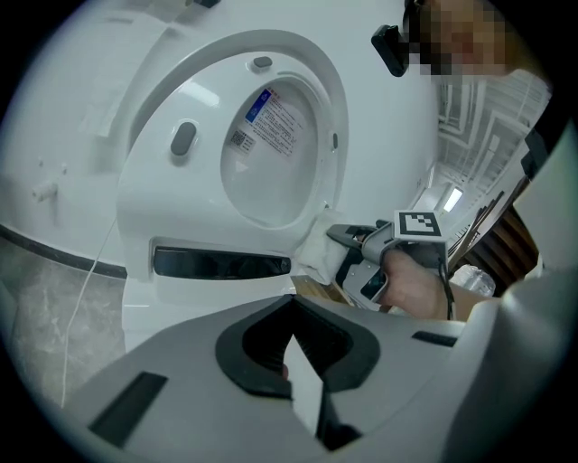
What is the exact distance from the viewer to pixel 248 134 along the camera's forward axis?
0.728 feet

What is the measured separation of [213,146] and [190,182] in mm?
51

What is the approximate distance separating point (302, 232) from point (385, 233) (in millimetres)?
177

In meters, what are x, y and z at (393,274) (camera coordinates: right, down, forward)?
(0.124, 0.054, 0.138)

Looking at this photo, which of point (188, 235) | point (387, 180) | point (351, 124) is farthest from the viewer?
point (387, 180)

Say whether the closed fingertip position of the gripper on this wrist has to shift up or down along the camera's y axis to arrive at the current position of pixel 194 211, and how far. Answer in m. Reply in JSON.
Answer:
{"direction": "up", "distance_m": 0.077}

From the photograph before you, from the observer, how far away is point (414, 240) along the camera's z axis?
12.5cm

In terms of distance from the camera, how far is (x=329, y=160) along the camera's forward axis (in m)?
0.307

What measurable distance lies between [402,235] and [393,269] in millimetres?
43

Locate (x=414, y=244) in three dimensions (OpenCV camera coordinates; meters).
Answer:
(0.150, 0.017, 0.132)

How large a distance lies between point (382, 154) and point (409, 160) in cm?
65.1

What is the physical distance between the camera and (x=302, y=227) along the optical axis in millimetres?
300

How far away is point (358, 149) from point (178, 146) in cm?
78.6

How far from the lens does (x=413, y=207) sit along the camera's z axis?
7.853ft

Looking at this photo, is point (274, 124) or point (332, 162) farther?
point (332, 162)

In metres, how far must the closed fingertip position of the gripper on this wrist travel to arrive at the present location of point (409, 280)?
0.132

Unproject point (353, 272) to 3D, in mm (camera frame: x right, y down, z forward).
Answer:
(83, 56, 166)

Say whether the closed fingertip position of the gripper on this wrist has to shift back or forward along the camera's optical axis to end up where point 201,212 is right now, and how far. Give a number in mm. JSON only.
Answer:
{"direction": "forward", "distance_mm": 42}

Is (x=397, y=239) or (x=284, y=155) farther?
(x=284, y=155)

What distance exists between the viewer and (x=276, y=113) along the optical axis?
0.767 ft

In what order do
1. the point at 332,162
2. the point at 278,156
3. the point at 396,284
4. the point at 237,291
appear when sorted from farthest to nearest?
the point at 332,162, the point at 278,156, the point at 237,291, the point at 396,284

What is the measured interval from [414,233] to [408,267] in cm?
4.1

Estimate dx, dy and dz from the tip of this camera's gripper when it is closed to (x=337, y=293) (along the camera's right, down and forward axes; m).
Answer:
(0.380, 0.472, 0.933)

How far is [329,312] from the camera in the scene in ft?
0.258

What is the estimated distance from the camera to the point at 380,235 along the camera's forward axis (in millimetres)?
157

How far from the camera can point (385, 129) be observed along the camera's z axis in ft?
2.037

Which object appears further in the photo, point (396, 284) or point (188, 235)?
point (188, 235)
